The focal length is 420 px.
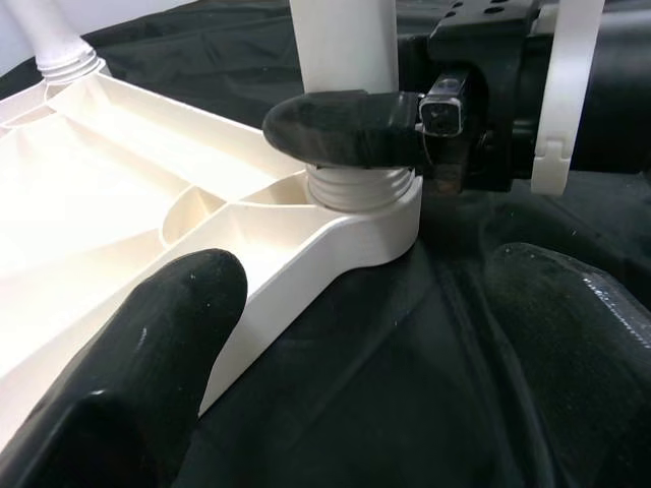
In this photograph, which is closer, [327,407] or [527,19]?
[527,19]

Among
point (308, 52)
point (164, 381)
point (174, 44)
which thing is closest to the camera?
point (164, 381)

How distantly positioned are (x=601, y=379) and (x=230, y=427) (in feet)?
0.429

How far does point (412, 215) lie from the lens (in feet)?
0.615

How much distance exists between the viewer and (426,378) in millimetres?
154

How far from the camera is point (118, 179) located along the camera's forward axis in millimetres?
268

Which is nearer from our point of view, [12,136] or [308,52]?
[308,52]

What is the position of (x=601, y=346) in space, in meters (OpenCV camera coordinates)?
(0.042, 0.016, 0.063)

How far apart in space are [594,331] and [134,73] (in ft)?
1.408

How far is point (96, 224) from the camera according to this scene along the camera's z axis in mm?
236

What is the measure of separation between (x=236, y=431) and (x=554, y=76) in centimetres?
15.5

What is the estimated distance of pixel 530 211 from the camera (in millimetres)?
200

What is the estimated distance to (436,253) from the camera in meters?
0.195

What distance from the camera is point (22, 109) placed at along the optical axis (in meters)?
0.314

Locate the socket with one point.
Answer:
(385, 233)

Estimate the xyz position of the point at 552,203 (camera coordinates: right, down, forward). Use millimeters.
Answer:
(110, -19, 202)

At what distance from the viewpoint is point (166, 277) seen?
77mm

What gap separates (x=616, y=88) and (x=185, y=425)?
0.129m
